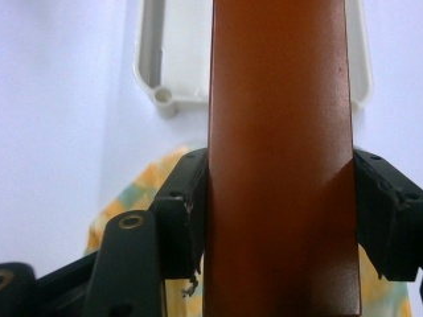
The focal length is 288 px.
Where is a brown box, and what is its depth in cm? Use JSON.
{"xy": [282, 151], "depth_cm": 7.9}
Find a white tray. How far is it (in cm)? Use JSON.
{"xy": [164, 93], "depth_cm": 21.9}
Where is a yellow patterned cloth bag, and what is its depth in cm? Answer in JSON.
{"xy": [125, 199], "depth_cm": 22.7}
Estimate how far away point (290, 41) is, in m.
0.084
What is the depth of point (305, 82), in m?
0.082
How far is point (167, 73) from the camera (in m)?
0.259
